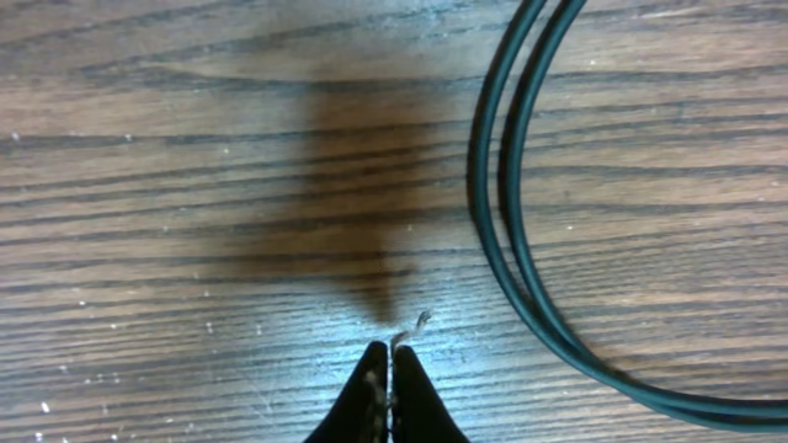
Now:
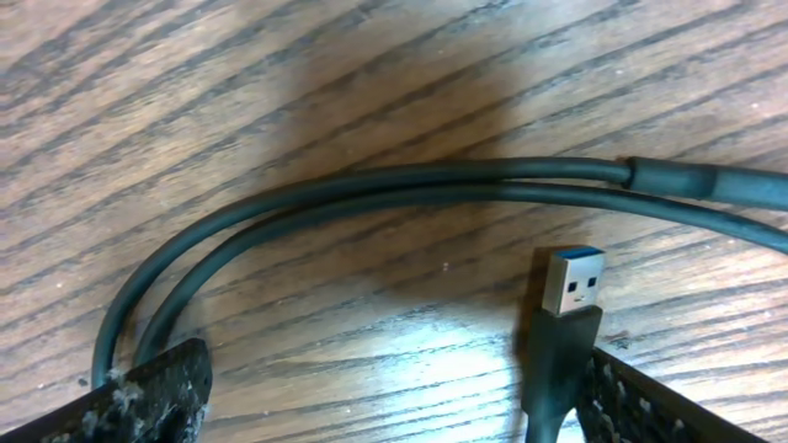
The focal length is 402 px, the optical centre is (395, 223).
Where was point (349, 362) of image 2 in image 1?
[236, 82]
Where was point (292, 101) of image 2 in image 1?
out of view
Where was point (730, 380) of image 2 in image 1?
[613, 184]
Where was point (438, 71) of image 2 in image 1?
out of view
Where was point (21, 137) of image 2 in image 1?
out of view
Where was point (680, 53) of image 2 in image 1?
out of view
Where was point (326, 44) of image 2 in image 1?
out of view
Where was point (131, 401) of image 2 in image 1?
on the gripper
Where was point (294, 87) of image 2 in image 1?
out of view
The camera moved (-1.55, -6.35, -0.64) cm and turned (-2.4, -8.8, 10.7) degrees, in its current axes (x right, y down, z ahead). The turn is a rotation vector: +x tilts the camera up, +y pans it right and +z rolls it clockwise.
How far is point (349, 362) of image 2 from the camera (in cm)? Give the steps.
Match in image 1: (236, 82)
Lens distortion: small
Corrected for the turn = (236, 82) rotated by (2.4, 8.8, -10.7) degrees = (278, 96)
Parallax in y = 96 - 362 = -266 px
Pixels from centre = 96 - 223 = -127 px
Depth = (focal length * move down - pixels from centre * move ahead) / parallax = (402 * (-6.35) - (-127) * (-0.64)) / (-266) = (-2552.7 - 81.28) / (-266) = -2633.98 / (-266) = 9.9 cm
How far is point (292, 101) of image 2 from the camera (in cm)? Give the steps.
Match in image 1: out of view, so can't triangulate
Depth ≈ 7.8 cm
